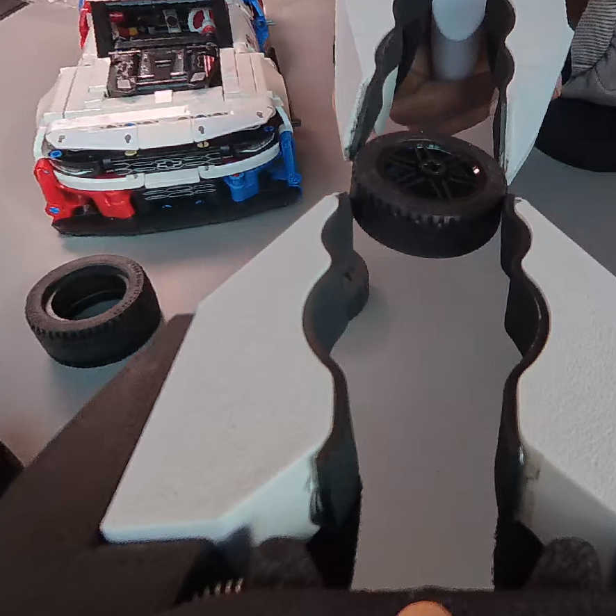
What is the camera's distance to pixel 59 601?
66mm

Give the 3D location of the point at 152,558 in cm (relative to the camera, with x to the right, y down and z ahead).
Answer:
(-1.5, 2.6, 6.8)

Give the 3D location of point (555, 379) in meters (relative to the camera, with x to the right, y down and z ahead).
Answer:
(0.037, 0.010, 0.077)

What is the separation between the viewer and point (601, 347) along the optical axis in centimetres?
8.1

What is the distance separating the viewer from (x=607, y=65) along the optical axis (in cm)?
27.7

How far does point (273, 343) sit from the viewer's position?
0.302ft

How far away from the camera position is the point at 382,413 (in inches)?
8.38

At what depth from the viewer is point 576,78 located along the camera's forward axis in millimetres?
290

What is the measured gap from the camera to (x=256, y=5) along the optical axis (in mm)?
391

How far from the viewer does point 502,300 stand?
0.791 ft

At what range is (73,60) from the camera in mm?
434
